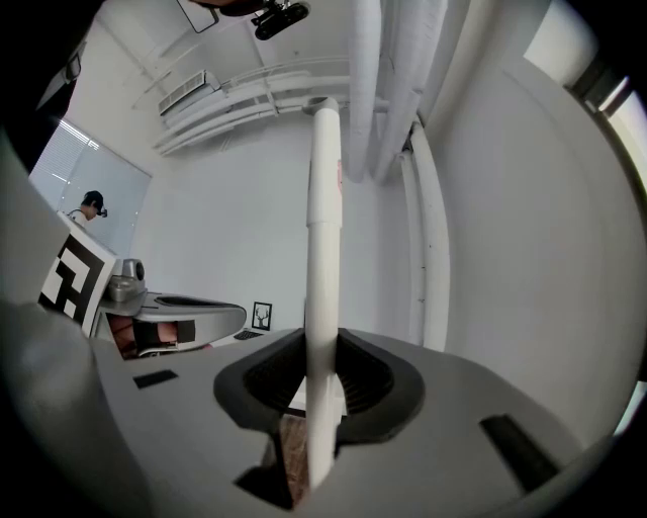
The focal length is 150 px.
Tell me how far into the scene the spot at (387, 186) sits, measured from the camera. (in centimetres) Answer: Around 114.1 cm.
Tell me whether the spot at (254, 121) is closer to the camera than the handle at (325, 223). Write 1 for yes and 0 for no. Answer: 0
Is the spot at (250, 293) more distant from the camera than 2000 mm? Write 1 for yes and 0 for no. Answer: 0
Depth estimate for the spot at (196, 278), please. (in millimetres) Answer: About 1188 mm from the camera.
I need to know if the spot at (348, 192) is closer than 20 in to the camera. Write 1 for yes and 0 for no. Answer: 0
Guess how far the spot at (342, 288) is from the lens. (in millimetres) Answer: Close to 1034 mm.
